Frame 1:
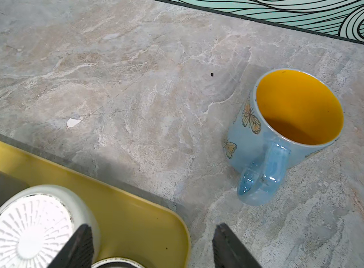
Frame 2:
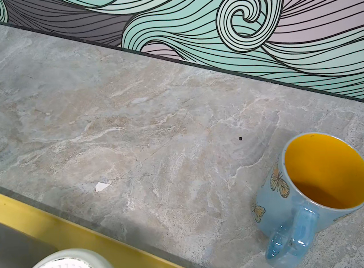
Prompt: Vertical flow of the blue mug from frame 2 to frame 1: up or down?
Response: Up.

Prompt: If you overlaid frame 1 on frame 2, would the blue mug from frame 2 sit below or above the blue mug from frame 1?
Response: Below.

